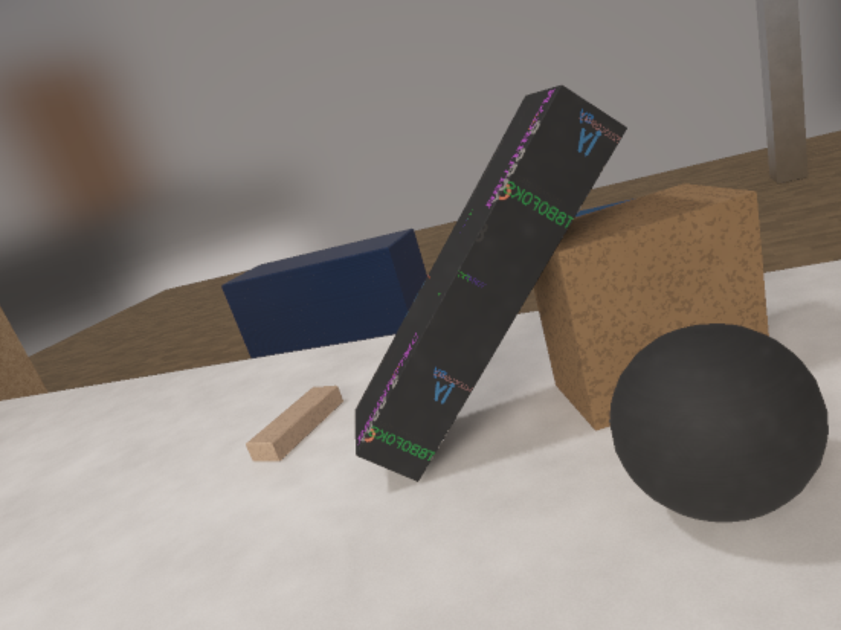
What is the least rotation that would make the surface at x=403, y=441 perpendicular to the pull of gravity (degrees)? approx. 90°
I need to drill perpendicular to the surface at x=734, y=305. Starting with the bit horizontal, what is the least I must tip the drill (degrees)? approx. 0°
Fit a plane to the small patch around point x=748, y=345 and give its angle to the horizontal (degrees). approx. 24°
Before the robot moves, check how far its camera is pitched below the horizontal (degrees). approx. 16°
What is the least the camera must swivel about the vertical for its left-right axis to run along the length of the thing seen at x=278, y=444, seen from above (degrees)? approx. 64°
